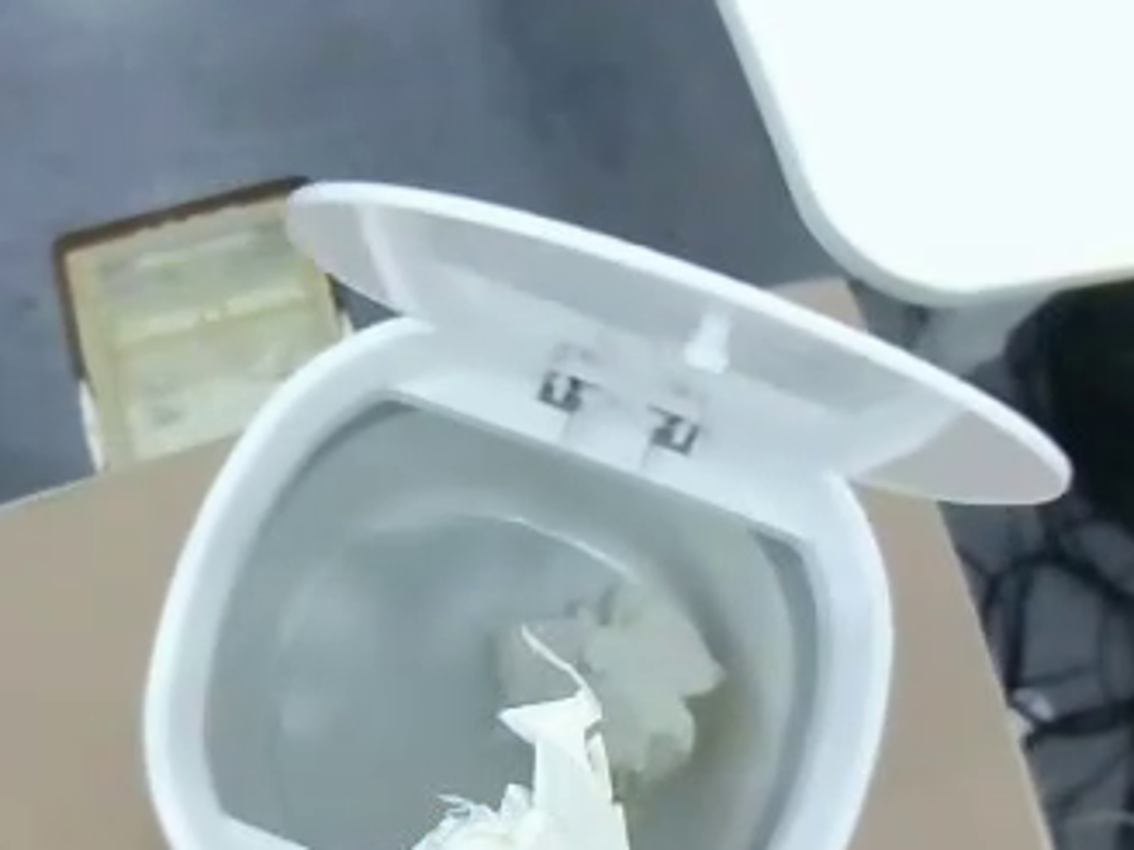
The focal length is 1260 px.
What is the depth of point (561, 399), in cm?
23.3
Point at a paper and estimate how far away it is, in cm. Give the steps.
Location: (637, 647)
Edges: (554, 619), (696, 735)
Span in pixels = sqrt((696 - 554)^2 + (735 - 619)^2) = 183 px
Real span ≈ 5.2 cm
Distance from the camera = focal length * real span / span in pixels = 1260 * 5.2 / 183 = 35.8 cm
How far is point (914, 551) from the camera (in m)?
0.371
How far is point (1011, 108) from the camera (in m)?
0.412
